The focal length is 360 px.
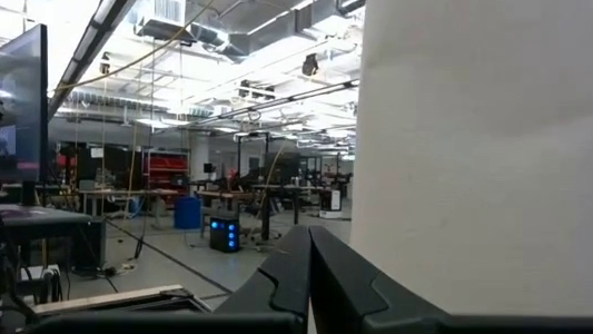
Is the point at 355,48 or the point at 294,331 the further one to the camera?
the point at 355,48

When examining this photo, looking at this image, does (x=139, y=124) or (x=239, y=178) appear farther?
(x=239, y=178)

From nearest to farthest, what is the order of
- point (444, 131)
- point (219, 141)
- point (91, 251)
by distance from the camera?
point (444, 131), point (91, 251), point (219, 141)

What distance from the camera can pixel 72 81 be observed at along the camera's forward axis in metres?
3.769

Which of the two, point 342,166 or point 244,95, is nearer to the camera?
point 244,95

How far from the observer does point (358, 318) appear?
60mm

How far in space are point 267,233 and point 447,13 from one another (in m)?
5.564

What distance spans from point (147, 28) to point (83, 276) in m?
2.558

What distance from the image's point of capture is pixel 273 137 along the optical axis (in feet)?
18.016

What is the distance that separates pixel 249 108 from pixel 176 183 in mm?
1532

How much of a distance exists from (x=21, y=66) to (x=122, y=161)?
13.541 ft

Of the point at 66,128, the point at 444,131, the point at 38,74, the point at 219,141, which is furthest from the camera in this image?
the point at 219,141

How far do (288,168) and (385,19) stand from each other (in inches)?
204.22

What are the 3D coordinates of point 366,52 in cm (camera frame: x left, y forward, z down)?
(-4.1, 22.2, -6.8)

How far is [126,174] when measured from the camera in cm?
489.1

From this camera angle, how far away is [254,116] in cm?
531.5

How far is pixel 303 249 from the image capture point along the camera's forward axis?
0.086 m

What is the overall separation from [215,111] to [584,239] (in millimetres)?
5228

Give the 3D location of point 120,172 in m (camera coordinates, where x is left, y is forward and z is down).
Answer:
(2.426, 4.833, 0.070)

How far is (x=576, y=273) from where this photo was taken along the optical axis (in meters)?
0.149

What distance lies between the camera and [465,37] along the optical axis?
177 millimetres

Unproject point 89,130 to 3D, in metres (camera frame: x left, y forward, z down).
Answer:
(2.798, 4.718, -0.488)

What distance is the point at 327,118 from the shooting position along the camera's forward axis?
17.887 ft
